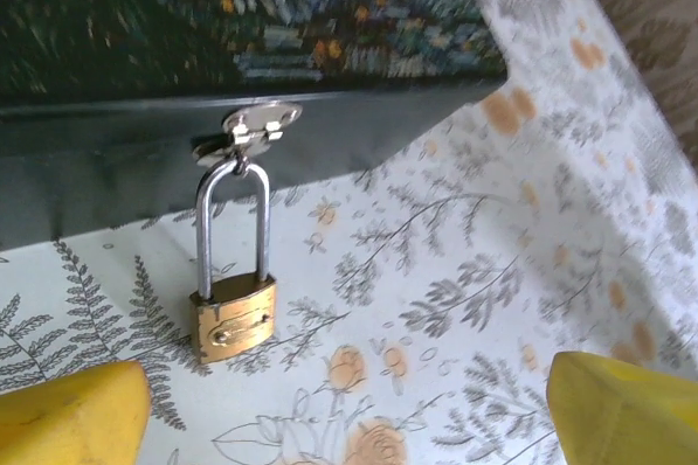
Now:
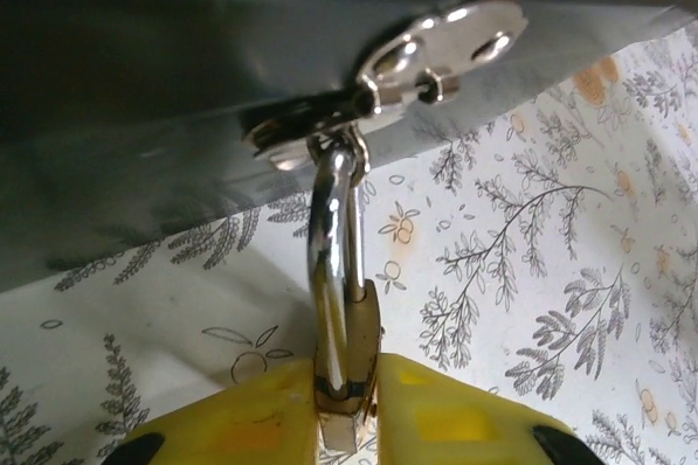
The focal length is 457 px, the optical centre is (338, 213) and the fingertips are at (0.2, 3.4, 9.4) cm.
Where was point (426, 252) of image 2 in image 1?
[343, 230]
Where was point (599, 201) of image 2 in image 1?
[501, 207]
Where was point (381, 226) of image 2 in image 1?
[310, 211]
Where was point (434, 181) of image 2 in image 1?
[353, 185]
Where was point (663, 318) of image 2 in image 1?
[554, 298]
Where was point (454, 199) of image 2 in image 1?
[369, 197]
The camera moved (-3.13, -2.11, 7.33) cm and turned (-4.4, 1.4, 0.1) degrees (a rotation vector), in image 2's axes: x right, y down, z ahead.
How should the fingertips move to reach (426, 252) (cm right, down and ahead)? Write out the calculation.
Same point in image 1: (343, 230)
Lens distortion: small
Without the rotation = (343, 230) rotated by (4.4, -1.4, -0.1) degrees = (332, 195)
Shift in x = 332 - 426 = -94 px
Pixels from centre = 332 - 338 = -6 px
Depth = (focal length × move right - pixels from centre × move ahead) / shift = (457 × (-3.13) - (-6) × 7.33) / (-94) = (-1430.41 - (-43.98)) / (-94) = -1386.43 / (-94) = 14.7 cm
Right of the camera = (x - centre x) × depth / focal length = (426 - 338) × 14.7 / 457 = 2.8 cm
Down from the camera = (y - centre y) × depth / focal length = (252 - 213) × 14.7 / 457 = 1.3 cm
From the fingertips = (right, down, depth) - fingertips = (2.8, 1.3, 14.7) - (0.2, 3.4, 9.4) = (2.6, -2.1, 5.3) cm
Between the fingers? no
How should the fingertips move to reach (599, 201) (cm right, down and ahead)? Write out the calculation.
Same point in image 1: (501, 207)
Lens distortion: small
Without the rotation = (501, 207) rotated by (4.4, -1.4, -0.1) degrees = (489, 172)
Shift in x = 489 - 599 = -110 px
Pixels from centre = 489 - 338 = 151 px
Depth = (focal length × move right - pixels from centre × move ahead) / shift = (457 × (-3.13) - 151 × 7.33) / (-110) = (-1430.41 - 1106.83) / (-110) = -2537.24 / (-110) = 23.1 cm
Right of the camera = (x - centre x) × depth / focal length = (599 - 338) × 23.1 / 457 = 13.2 cm
Down from the camera = (y - centre y) × depth / focal length = (201 - 213) × 23.1 / 457 = -0.6 cm
From the fingertips = (right, down, depth) - fingertips = (13.2, -0.6, 23.1) - (0.2, 3.4, 9.4) = (13.0, -4.0, 13.7) cm
Between the fingers? no
